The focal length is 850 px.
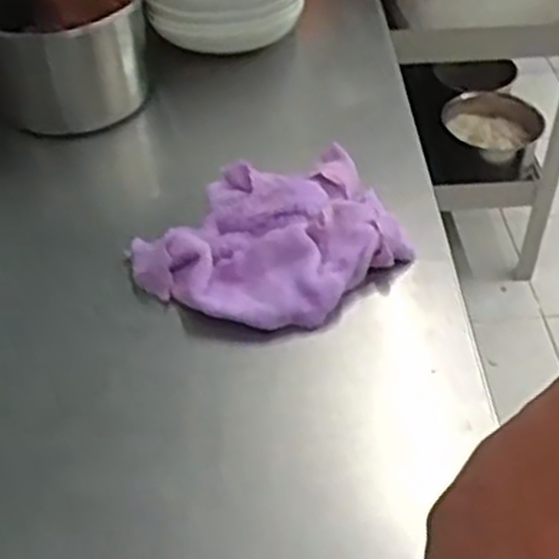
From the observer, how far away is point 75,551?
0.47m

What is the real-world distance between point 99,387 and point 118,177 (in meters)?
0.27

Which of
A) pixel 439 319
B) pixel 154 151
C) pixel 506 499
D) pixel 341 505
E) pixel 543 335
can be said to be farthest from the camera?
pixel 543 335

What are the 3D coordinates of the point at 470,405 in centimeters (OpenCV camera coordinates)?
(11.7, 7.8, 52.4)

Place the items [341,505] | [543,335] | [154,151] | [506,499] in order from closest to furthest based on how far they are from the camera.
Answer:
[506,499]
[341,505]
[154,151]
[543,335]

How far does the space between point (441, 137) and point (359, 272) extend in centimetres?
107.4

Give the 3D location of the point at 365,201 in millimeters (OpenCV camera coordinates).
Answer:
(63, -57, 620)

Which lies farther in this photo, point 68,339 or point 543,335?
point 543,335

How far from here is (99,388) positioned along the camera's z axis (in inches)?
21.53

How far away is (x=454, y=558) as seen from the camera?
0.25 metres

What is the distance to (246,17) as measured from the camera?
2.487 ft

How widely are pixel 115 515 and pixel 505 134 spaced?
1460mm

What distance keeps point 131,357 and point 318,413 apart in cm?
13.5

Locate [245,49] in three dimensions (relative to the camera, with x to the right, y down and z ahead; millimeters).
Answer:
(-33, -218, 804)

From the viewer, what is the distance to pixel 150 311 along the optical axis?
598 mm

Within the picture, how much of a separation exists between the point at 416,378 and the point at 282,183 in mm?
176

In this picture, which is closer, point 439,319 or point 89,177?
point 439,319

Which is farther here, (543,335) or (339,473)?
(543,335)

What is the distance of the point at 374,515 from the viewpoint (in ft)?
1.57

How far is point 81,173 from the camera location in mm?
756

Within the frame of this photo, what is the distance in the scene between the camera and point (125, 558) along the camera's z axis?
1.527 ft

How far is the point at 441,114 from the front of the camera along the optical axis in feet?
5.43

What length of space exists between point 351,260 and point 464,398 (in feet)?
0.39
